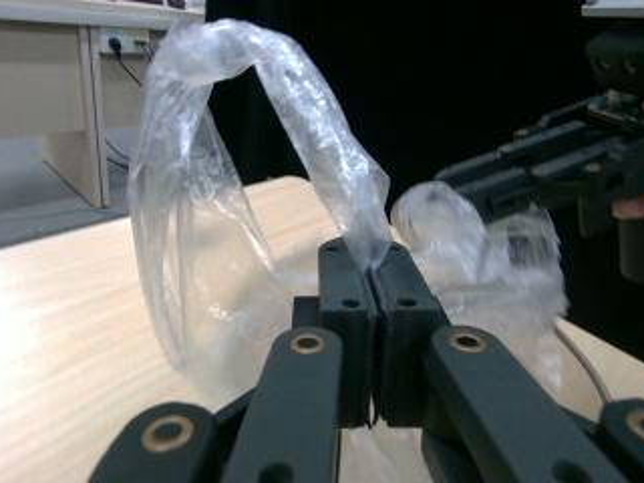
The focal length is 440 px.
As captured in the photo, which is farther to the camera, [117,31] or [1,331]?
[117,31]

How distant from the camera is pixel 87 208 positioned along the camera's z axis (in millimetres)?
1760

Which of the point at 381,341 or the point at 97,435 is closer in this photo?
the point at 381,341

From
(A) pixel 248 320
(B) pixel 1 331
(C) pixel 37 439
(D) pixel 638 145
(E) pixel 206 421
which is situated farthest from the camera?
(B) pixel 1 331

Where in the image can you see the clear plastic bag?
[230,202]

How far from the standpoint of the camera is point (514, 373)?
2.49 inches

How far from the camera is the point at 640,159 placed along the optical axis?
7.92 inches

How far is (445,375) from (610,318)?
41.62 inches

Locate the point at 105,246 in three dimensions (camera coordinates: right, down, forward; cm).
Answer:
(-23.4, 0.5, 47.2)

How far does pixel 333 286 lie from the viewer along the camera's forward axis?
0.088 m

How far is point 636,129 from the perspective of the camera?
211 millimetres

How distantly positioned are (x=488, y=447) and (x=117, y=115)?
5.947ft

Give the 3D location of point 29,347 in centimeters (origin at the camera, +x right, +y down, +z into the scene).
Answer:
(-23.1, 8.3, 34.3)

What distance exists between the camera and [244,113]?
4.609 feet

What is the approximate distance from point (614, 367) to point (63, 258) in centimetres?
58.4

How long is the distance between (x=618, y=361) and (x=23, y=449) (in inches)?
21.45

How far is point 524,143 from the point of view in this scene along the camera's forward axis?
0.253 m

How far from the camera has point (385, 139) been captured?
3.777 ft
